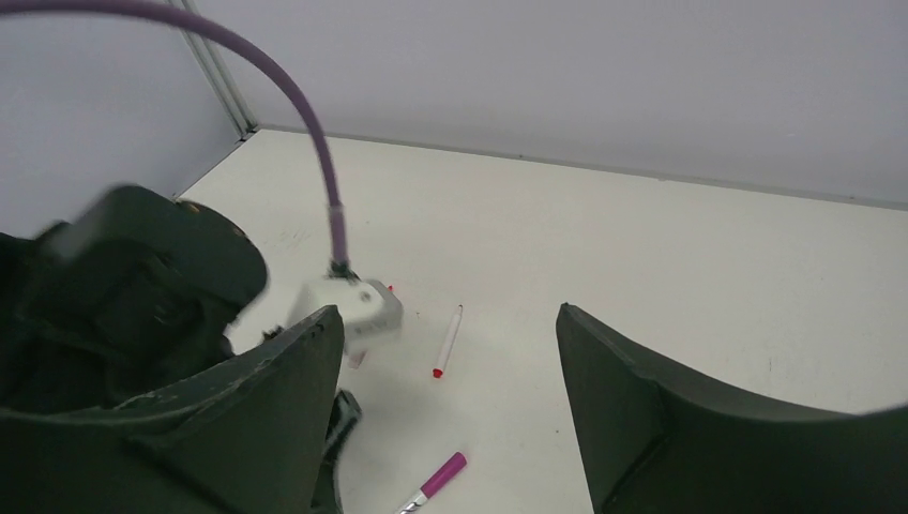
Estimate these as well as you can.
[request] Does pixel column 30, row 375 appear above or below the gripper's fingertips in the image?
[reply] Below.
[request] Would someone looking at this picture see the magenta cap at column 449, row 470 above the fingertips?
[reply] No.
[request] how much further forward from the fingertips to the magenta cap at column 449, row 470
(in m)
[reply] ~0.025 m.
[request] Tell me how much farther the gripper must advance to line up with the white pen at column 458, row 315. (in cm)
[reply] ~18.3 cm.
